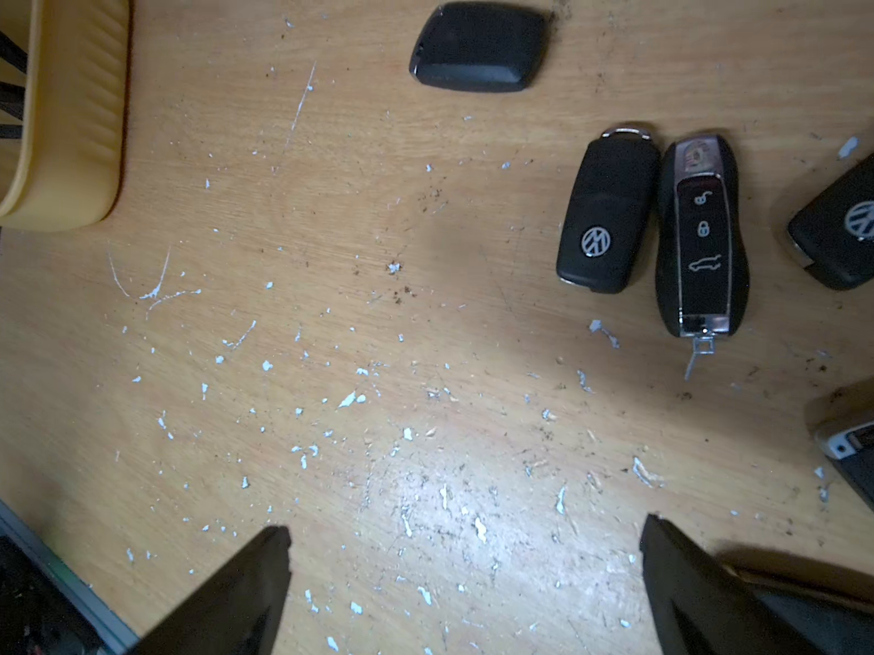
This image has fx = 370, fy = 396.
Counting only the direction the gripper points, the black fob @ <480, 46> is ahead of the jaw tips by 16.7 cm.
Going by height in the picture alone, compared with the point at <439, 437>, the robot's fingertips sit lower.
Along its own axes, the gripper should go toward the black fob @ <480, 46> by 1.0 cm to the right and 12.4 cm up.
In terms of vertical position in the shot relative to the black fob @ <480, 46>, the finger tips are further down.
